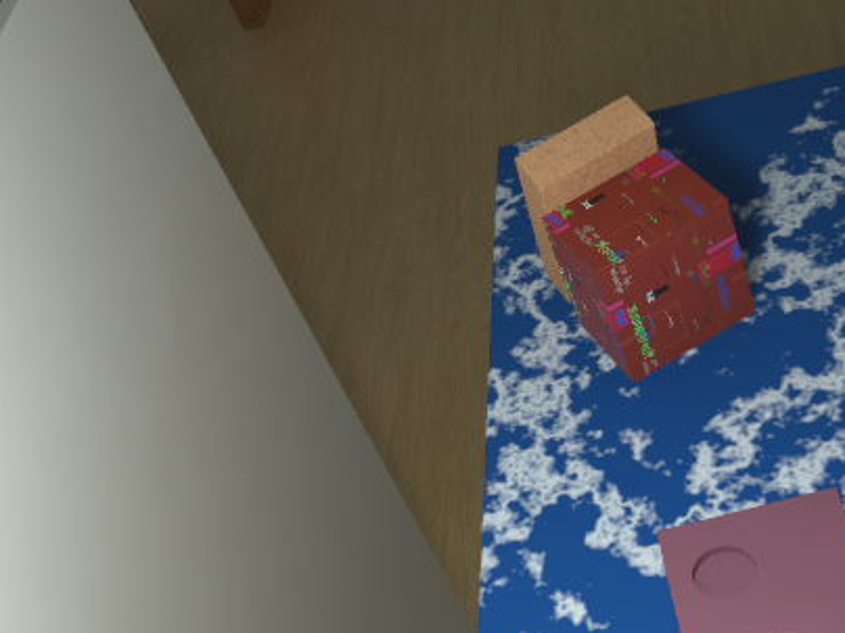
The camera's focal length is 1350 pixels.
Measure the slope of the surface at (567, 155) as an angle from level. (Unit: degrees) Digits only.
14

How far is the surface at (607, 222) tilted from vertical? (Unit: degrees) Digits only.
90

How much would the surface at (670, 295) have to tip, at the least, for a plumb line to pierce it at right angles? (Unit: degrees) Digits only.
90

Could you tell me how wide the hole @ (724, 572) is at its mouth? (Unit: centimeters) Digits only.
4

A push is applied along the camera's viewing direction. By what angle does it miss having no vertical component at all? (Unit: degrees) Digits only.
40

